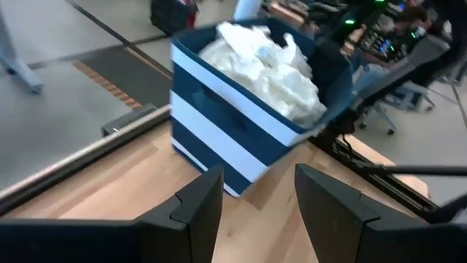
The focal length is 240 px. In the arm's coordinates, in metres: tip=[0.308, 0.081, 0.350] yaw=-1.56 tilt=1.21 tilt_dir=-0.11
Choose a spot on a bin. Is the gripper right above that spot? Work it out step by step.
Bin: at (230, 131)
Spot straight below the gripper: below the picture
Error right in the picture ≈ 0.041 m
Error up in the picture ≈ 0.241 m
Picture right, in the arm's axes = (cos(yaw), sin(yaw)) = (cos(-1.56), sin(-1.56)) = (0.011, -1.000)
Picture up, in the arm's axes = (-sin(yaw), cos(yaw)) = (1.000, 0.011)
Move = error right × picture right + error up × picture up = 0.041 × (0.011, -1.000) + 0.241 × (1.000, 0.011) = (0.241, -0.038) m
New position = tip + move = (0.308, 0.081) + (0.241, -0.038) = (0.549, 0.043) m
Distance to move = √(0.241² + (-0.038)²) = 0.244 m
Lined up (within 0.02 m)? 0.244 ≥ 0.02, so no
